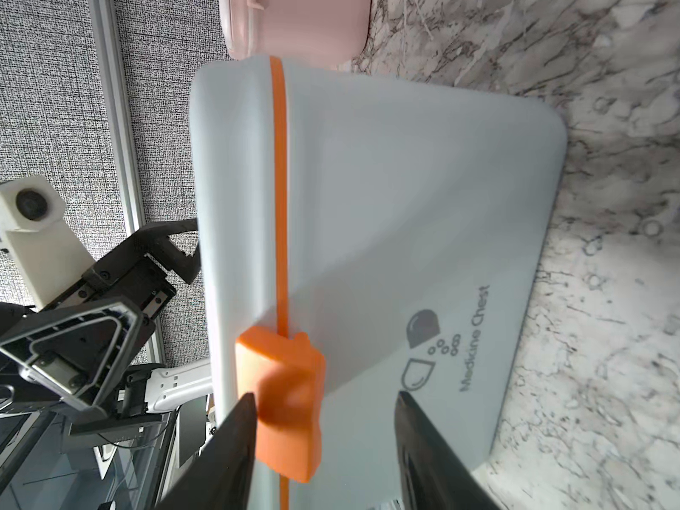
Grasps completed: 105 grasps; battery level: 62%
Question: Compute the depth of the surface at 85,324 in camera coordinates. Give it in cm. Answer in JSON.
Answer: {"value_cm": 16.7}

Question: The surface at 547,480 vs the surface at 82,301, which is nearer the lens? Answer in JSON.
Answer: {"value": "surface at 547,480"}

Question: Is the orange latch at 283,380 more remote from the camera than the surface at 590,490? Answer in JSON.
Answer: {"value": false}

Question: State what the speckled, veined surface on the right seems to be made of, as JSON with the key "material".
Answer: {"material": "marble"}

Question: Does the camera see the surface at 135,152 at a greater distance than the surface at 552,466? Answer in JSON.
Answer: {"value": true}

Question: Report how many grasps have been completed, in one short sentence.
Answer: 105 grasps have been completed.

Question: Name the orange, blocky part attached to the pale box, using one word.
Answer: Latch

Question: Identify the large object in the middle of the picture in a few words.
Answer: A medicine chest

